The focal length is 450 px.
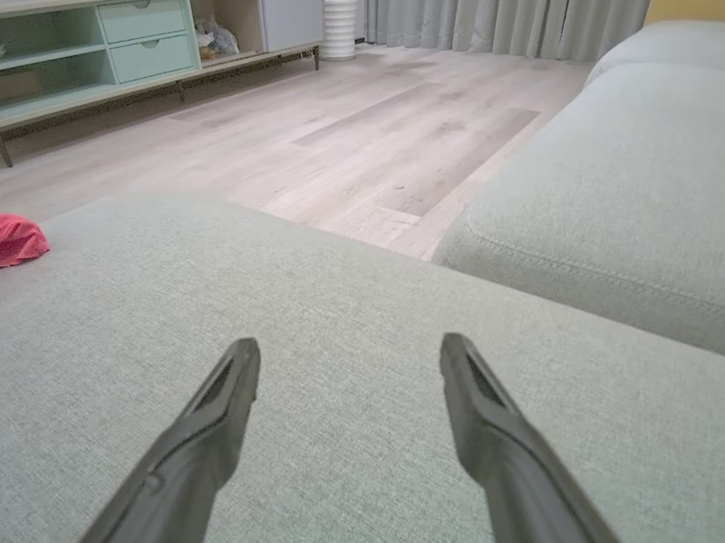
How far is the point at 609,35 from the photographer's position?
9.954 feet

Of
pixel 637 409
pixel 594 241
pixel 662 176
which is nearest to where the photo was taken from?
pixel 637 409

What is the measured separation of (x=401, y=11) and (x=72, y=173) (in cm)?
294.8

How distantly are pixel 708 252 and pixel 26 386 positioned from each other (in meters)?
0.567

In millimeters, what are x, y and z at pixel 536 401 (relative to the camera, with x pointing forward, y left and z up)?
(242, -95, -71)

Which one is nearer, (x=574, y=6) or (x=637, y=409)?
(x=637, y=409)

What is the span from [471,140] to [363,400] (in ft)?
5.662

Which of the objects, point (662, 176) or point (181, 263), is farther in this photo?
point (662, 176)

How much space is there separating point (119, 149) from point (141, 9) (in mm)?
620

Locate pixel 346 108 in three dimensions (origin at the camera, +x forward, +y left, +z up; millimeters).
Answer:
(2229, 80, 782)

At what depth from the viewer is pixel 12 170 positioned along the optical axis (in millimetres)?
1621

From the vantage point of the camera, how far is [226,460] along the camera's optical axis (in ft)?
0.263

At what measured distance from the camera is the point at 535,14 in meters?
3.198

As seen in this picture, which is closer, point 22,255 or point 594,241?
point 22,255

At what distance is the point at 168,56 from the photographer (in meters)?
2.059

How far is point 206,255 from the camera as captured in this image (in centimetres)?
38.7

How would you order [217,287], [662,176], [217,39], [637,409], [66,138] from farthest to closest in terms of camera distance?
[217,39] > [66,138] > [662,176] > [217,287] > [637,409]

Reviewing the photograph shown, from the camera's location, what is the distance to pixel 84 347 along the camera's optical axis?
0.928 feet

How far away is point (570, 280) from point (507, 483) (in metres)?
0.422

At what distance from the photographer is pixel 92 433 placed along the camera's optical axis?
224mm

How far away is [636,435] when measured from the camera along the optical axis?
22.4cm

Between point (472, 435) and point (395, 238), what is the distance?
1098 millimetres

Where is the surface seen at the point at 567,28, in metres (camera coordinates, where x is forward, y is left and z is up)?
(3.137, -1.355, 1.605)
